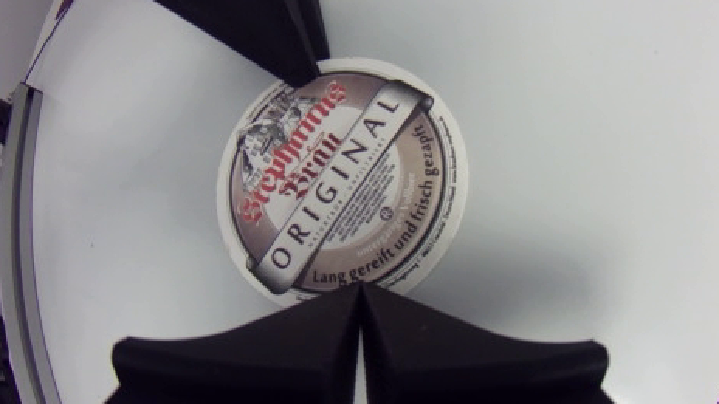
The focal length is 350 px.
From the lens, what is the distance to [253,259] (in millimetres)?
130

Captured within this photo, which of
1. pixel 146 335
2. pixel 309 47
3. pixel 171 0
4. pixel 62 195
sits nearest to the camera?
pixel 171 0

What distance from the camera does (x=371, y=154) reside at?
12.6cm

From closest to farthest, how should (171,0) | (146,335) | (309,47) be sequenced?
(171,0) < (309,47) < (146,335)

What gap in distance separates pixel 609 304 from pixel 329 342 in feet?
0.295

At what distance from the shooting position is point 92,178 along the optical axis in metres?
0.189

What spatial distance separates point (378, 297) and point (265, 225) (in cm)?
5.2

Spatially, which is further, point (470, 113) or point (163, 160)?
point (163, 160)

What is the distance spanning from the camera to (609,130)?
10.1 cm

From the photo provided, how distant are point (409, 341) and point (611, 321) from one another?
7.4 cm

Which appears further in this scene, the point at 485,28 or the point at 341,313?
the point at 485,28

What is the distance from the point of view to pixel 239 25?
104 mm

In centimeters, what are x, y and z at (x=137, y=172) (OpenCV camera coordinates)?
(-12.5, -1.6, 17.0)

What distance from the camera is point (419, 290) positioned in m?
0.112

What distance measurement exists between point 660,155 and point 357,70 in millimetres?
124

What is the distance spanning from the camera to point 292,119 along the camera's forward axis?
0.452ft

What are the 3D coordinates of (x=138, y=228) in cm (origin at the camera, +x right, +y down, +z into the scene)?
(-11.7, 1.4, 16.1)

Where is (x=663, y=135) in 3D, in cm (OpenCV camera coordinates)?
(11.3, -2.4, 9.3)

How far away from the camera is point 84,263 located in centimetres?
17.5

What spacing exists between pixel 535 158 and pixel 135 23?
0.980 feet

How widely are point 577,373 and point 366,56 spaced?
5.22 inches

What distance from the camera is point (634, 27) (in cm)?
10.3
